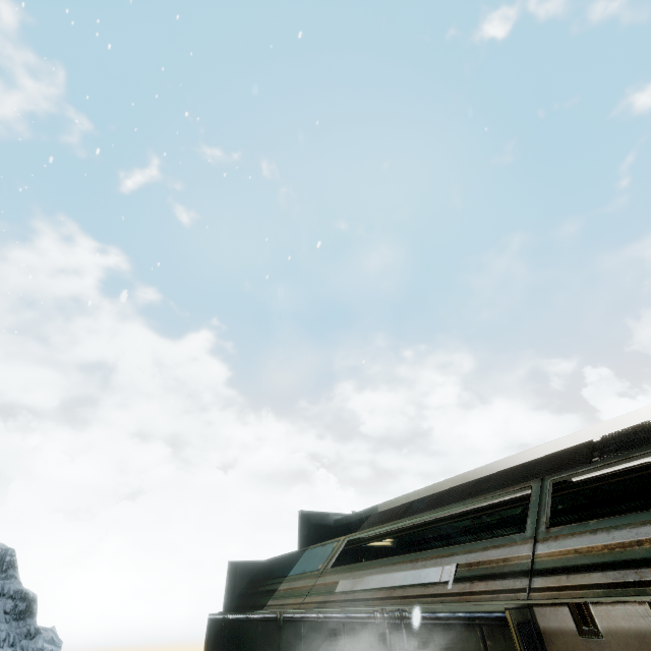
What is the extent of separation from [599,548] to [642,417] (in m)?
2.98

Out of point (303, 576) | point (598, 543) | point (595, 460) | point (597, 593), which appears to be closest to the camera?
point (597, 593)

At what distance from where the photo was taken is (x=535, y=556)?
8.41ft

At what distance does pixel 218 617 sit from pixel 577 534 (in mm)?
6885

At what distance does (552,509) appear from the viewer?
659 cm

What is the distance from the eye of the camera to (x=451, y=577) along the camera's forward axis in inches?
118

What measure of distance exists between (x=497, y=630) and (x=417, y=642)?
32.1 inches

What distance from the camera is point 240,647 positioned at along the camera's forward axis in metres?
5.18

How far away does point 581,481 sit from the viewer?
337 centimetres

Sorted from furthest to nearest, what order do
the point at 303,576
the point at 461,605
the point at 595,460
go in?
the point at 303,576 > the point at 595,460 > the point at 461,605

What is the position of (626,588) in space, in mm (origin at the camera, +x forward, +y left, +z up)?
(1940, -1792, -1568)

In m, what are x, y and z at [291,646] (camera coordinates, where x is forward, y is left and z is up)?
(4.06, 0.42, -4.00)

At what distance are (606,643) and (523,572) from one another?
0.66 m

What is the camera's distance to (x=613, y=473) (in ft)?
10.5

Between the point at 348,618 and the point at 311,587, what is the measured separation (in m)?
1.81

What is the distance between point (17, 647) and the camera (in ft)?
26.3

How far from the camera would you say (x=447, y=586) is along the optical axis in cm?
297

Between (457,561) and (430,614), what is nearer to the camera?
(430,614)

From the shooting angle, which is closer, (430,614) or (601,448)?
(430,614)

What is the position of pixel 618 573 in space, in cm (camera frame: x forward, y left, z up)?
(204, -184, -155)

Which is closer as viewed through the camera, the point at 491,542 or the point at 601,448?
the point at 491,542

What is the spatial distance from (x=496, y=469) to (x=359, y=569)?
2.94m

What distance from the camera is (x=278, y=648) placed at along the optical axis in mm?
4289
